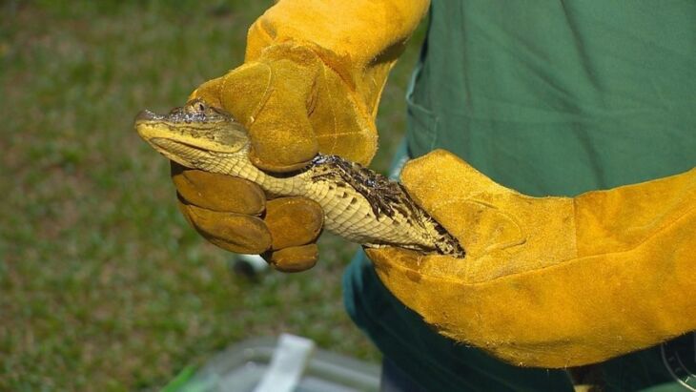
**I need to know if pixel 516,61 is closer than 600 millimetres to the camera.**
No.

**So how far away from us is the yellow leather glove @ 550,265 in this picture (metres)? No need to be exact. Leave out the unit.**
1.07

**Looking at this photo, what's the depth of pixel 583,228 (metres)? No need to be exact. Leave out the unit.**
1.06

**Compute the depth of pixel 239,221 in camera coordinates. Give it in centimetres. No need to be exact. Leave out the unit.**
109

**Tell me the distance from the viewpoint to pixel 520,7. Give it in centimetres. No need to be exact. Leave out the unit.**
118

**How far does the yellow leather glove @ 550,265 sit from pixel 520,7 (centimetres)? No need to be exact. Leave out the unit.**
24

